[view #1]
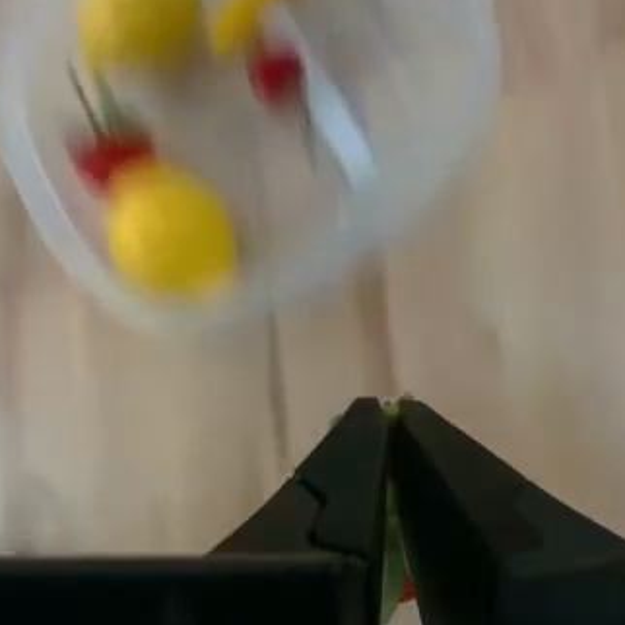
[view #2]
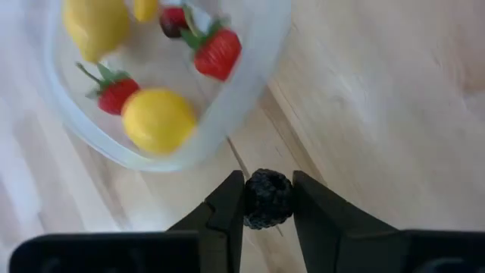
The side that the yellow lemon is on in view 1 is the left.
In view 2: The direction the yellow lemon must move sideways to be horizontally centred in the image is right.
